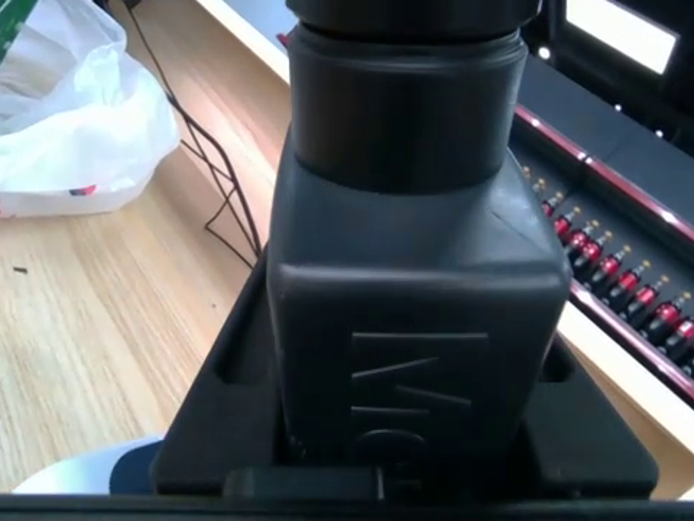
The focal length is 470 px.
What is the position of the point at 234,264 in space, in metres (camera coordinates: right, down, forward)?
(-0.109, 0.004, 0.464)

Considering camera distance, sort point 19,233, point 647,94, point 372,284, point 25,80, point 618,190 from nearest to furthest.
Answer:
point 372,284 < point 19,233 < point 25,80 < point 618,190 < point 647,94

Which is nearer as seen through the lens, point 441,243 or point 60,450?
point 441,243

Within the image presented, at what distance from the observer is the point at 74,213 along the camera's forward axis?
30.5 cm

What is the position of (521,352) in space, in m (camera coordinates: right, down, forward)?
(0.022, 0.012, 0.061)

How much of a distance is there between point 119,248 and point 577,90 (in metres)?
2.416

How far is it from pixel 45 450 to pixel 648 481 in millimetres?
188

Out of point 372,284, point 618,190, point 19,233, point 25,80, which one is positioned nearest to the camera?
point 372,284

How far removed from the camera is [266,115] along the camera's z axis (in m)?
0.591

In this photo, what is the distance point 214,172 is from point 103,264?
0.318 metres

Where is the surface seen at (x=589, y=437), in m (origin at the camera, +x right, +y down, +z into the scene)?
(0.037, 0.027, 0.072)

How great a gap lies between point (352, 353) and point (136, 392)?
7.98 inches

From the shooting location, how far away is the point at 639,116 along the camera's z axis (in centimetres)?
216.3

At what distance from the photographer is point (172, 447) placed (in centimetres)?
6.8

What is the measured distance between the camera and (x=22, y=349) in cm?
19.8

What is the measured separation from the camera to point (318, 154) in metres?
0.068

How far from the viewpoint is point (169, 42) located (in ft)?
2.232

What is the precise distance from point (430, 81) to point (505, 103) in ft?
0.044

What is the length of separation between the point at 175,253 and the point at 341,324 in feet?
1.158

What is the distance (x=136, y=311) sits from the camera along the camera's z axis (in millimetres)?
281

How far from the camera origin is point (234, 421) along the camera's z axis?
2.85 inches

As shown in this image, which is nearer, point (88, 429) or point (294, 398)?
point (294, 398)

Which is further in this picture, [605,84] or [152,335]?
[605,84]
